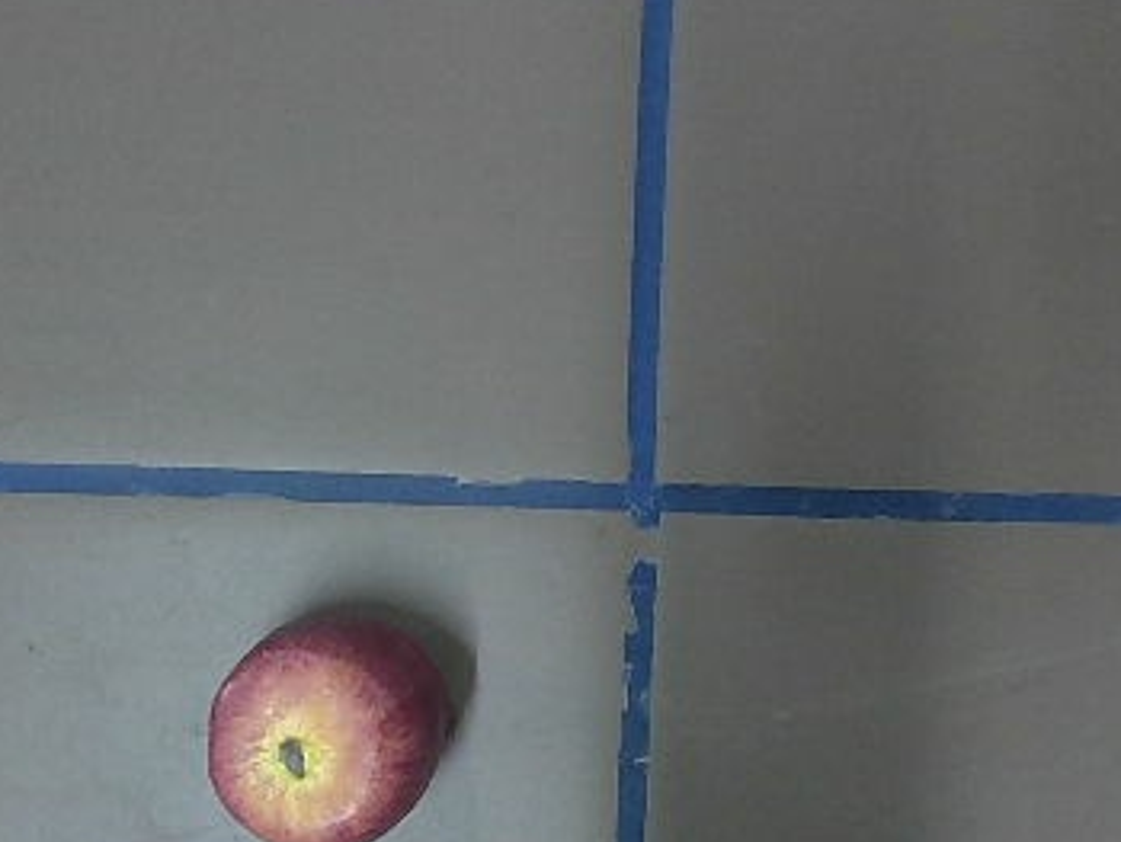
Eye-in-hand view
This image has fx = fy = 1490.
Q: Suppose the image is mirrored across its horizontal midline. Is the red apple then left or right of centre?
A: left
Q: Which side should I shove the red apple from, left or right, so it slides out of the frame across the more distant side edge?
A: left
